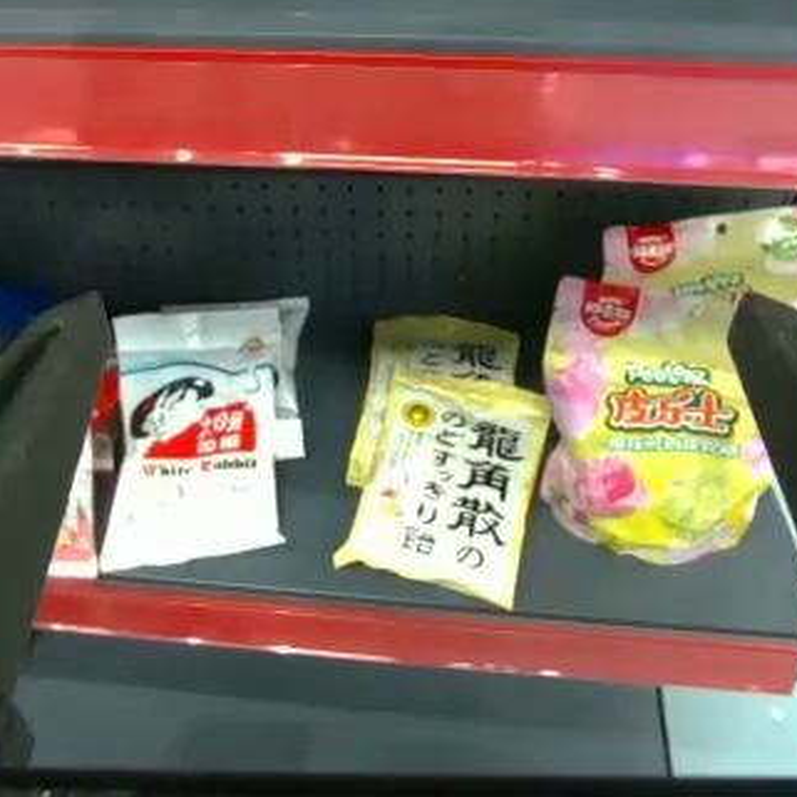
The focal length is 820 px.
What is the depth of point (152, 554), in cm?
60.8
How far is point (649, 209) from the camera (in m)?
0.675
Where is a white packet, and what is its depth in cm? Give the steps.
Location: (197, 487)
Opposite edges: (126, 441), (272, 439)
Apparent span = sqrt((272 - 126)^2 + (441 - 439)^2) = 146 px
Real span ≈ 11.6 cm
Depth = focal length * real span / apparent span = 820 * 11.6 / 146 = 65.2 cm
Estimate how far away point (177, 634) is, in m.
0.609
